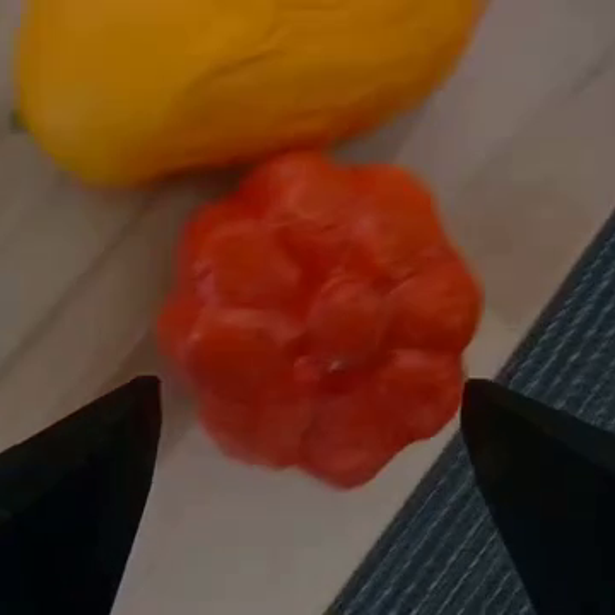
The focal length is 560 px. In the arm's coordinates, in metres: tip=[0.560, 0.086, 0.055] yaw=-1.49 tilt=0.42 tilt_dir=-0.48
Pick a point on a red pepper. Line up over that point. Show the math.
Red pepper: at (318, 323)
Spot straight below the gripper: (321, 409)
Offset right in the image ≈ -0.002 m
Offset up in the image ≈ 0.017 m
Image right, in the arm's axes = (cos(yaw), sin(yaw)) = (cos(-1.49), sin(-1.49)) = (0.081, -0.997)
Image up, in the arm's axes = (-sin(yaw), cos(yaw)) = (0.997, 0.081)
Move = offset right × image right + offset up × image up = -0.002 × (0.081, -0.997) + 0.017 × (0.997, 0.081) = (0.017, 0.003) m
Goal = tip + move = (0.560, 0.086) + (0.017, 0.003) = (0.577, 0.089) m
Distance to move = √(0.017² + 0.003²) = 0.017 m
Lined up before the move (within 0.02 m)? 0.017 < 0.02, so yes
